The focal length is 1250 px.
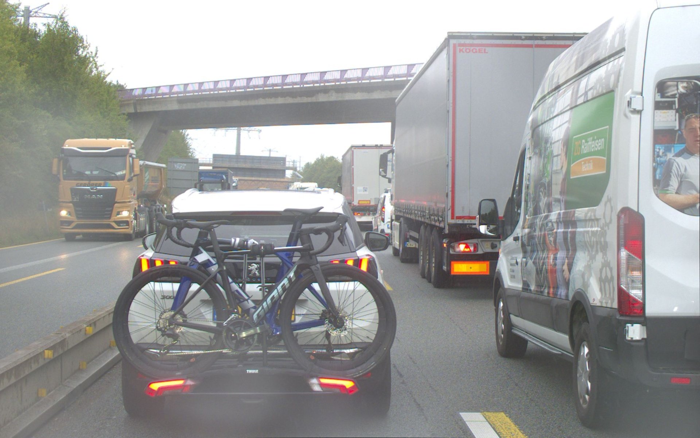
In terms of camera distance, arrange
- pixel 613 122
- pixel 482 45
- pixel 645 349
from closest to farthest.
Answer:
pixel 645 349 < pixel 613 122 < pixel 482 45

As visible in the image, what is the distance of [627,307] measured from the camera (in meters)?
7.31

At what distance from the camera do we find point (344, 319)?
23.8 feet

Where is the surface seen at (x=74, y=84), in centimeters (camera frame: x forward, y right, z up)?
(6722, -1472, 695)

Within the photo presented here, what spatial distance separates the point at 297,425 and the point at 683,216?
8.16 feet

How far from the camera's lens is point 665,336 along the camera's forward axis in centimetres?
709

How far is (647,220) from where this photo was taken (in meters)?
7.17

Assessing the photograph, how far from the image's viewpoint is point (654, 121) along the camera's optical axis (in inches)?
282

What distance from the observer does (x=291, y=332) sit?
7168 millimetres

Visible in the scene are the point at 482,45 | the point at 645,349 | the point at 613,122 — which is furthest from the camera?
the point at 482,45

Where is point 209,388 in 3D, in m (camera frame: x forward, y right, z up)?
(7.10, -0.79, -0.98)

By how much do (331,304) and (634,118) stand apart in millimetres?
2089

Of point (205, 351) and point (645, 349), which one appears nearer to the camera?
point (645, 349)

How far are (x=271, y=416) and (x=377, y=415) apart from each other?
2.01 feet

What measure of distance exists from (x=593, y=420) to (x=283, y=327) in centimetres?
216

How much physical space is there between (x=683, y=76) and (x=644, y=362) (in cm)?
164

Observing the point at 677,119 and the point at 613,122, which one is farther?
the point at 613,122

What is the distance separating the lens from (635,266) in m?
7.24

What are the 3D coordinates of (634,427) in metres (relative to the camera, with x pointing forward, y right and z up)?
(7.37, 1.69, -1.25)

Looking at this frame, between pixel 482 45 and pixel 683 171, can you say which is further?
pixel 482 45

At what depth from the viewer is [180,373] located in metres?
7.23

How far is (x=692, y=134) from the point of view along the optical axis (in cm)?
712

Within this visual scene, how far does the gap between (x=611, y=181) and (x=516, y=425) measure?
6.12ft
